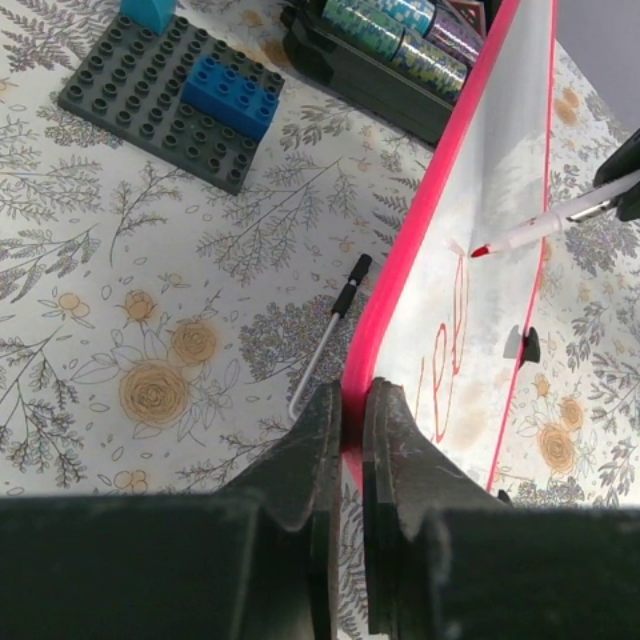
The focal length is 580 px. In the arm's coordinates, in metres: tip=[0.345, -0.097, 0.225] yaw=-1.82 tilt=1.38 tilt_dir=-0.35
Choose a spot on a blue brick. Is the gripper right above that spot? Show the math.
Blue brick: pixel (219, 92)
Where the gripper would land: (181, 518)
Gap right in the image ≈ -0.025 m (measured parallel to the ground, though from here the point appears right of the landing spot)
Gap up in the image ≈ 0.281 m
Image right, in the arm's axes = (cos(yaw), sin(yaw)) = (cos(-1.82), sin(-1.82)) = (-0.247, -0.969)
Image up, in the arm's axes = (-sin(yaw), cos(yaw)) = (0.969, -0.247)
Move = gap right × image right + gap up × image up = -0.025 × (-0.247, -0.969) + 0.281 × (0.969, -0.247) = (0.278, -0.045) m
New position = tip + move = (0.345, -0.097) + (0.278, -0.045) = (0.623, -0.142) m
Length of the move = √(0.278² + (-0.045)²) = 0.282 m
Lined up (within 0.02 m)? 0.282 ≥ 0.02, so no
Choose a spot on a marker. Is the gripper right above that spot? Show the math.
Marker: pixel (584, 207)
Where the gripper would land: (181, 518)
Gap right in the image ≈ 0.088 m
Gap up in the image ≈ 0.087 m
Image right, in the arm's axes = (cos(yaw), sin(yaw)) = (cos(-1.82), sin(-1.82)) = (-0.247, -0.969)
Image up, in the arm's axes = (-sin(yaw), cos(yaw)) = (0.969, -0.247)
Move = gap right × image right + gap up × image up = 0.088 × (-0.247, -0.969) + 0.087 × (0.969, -0.247) = (0.063, -0.107) m
New position = tip + move = (0.345, -0.097) + (0.063, -0.107) = (0.408, -0.204) m
Length of the move = √(0.063² + (-0.107)²) = 0.124 m
Lined up (within 0.02 m)? 0.124 ≥ 0.02, so no
